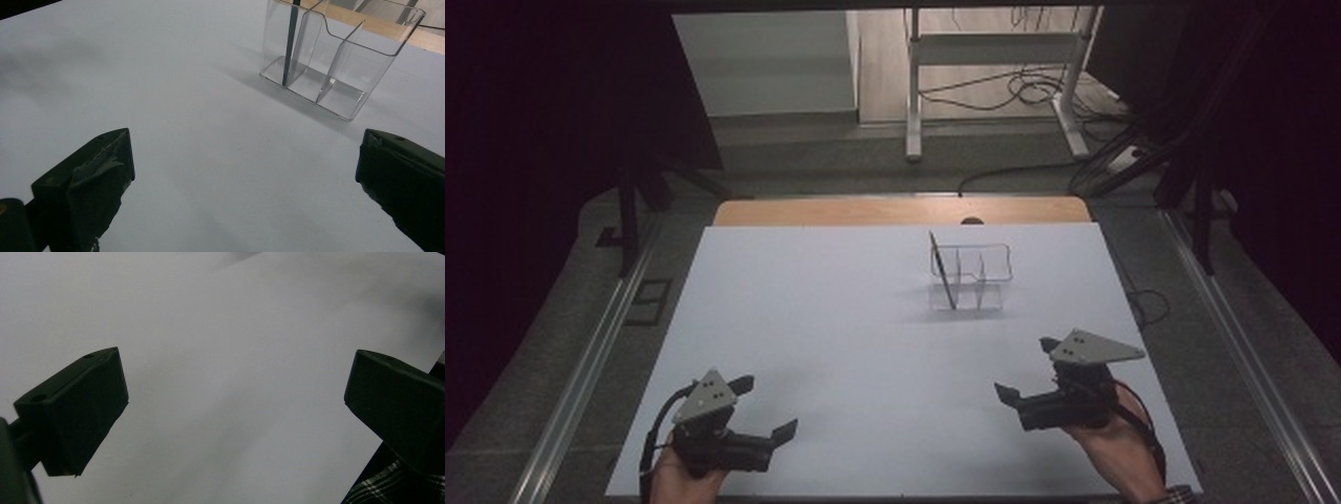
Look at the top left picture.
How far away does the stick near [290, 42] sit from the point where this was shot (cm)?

24.1 centimetres, roughly.

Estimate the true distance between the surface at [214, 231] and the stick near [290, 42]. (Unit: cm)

Straight line: 20.0 centimetres.

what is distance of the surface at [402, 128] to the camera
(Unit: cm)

Somewhere near 24.7 centimetres.

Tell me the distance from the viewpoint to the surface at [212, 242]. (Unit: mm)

The surface at [212, 242] sits about 184 millimetres away.

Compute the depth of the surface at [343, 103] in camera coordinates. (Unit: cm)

It's roughly 25.9 centimetres from the lens.

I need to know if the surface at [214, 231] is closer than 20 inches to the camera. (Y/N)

Y.

